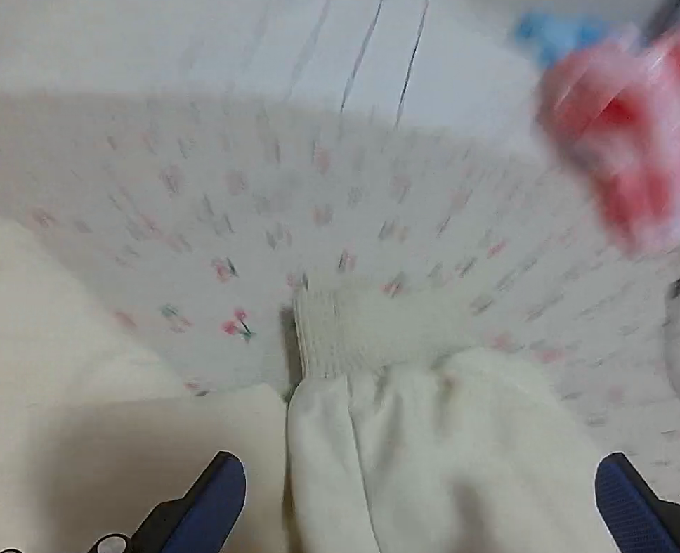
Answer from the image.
[request] am i right that the surface at [141, 426] is further from camera than the surface at [451, 68]
True or false?
[reply] false
[request] Where in the image do you see a ribbed cuff, and how far from the camera (in inches)?
[reply] [343, 335], 8.7 inches
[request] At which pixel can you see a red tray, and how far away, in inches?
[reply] red tray not found
